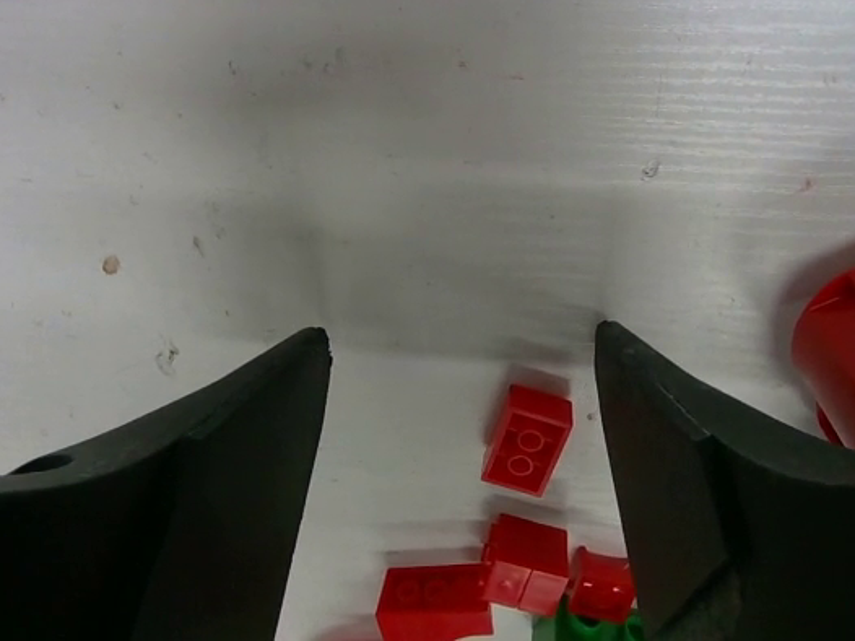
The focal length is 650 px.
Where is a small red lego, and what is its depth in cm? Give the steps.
Location: (530, 438)
Edge pixels: (496, 430), (559, 451)
Apparent size = sqrt((559 - 496)**2 + (451 - 430)**2) = 66 px
True size ~ 1.6 cm
Depth = focal length * true size / apparent size = 650 * 1.6 / 66 = 15.8 cm
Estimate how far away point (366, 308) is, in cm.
15.4
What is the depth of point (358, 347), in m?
0.16
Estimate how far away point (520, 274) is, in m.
0.15
